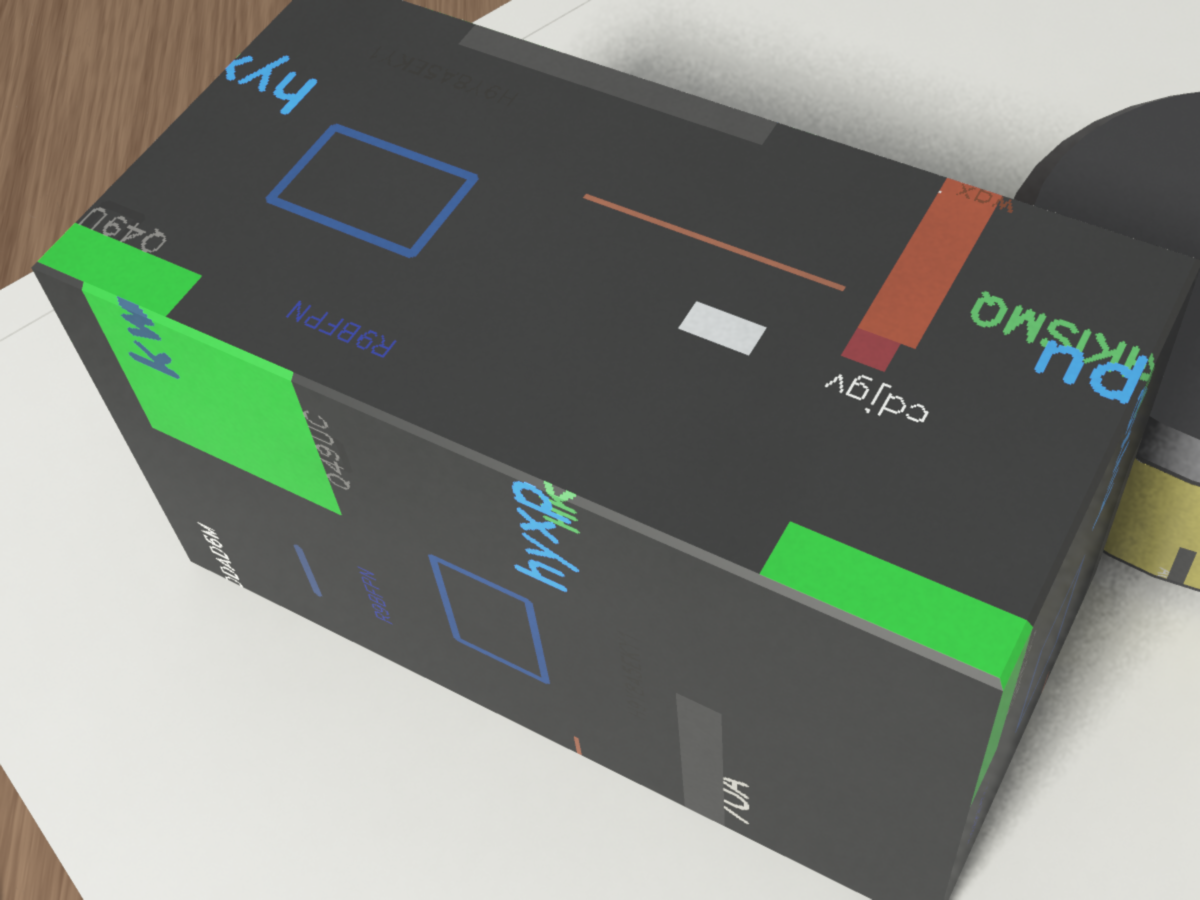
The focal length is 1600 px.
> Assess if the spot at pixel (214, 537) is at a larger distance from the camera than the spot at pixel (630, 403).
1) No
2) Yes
2) Yes
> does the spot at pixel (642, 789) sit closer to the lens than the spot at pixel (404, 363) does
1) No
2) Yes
1) No
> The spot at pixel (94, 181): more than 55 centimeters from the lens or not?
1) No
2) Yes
2) Yes
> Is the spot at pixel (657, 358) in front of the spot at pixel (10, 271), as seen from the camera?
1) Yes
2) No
1) Yes
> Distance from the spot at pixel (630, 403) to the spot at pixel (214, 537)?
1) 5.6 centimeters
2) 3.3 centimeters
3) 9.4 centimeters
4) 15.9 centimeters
3) 9.4 centimeters
